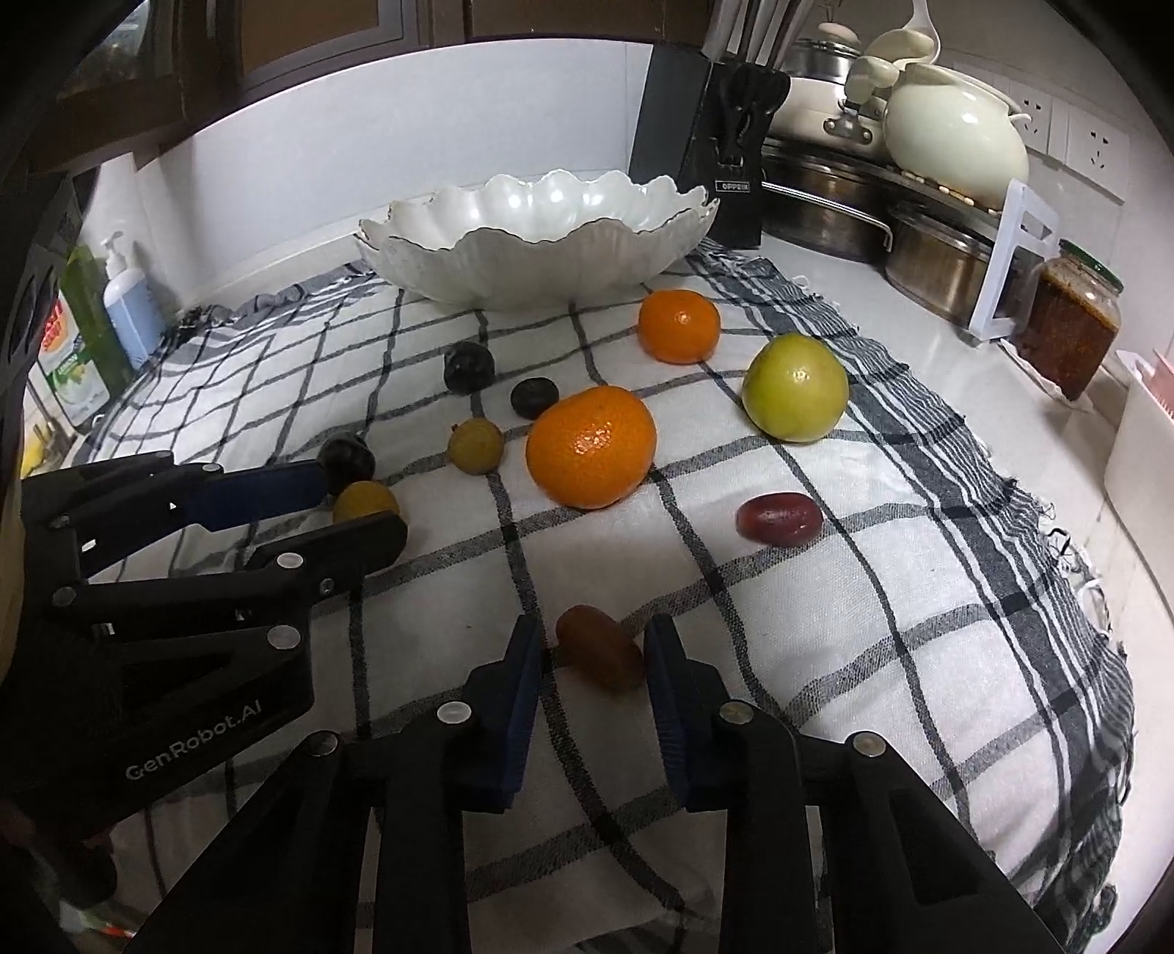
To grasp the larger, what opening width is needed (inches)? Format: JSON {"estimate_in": 1.8}
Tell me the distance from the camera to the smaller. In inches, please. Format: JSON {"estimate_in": 8.5}
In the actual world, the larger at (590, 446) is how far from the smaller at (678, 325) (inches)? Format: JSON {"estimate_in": 4.4}
